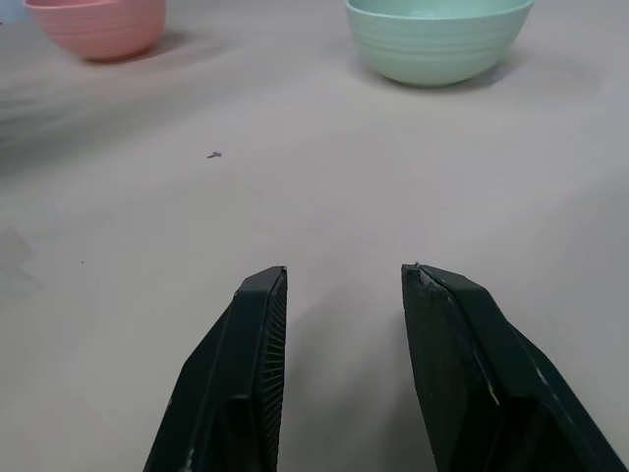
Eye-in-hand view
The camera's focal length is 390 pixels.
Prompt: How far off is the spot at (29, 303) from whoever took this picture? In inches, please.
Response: 6.0 inches

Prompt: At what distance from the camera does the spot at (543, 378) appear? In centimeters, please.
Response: 5.9 centimeters

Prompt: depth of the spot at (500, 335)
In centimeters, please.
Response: 6.4 centimeters

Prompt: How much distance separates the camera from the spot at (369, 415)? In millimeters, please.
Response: 93 millimeters

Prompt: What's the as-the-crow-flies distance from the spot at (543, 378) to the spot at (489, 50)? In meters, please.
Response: 0.242 meters

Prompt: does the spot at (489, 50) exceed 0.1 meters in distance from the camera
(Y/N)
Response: Y

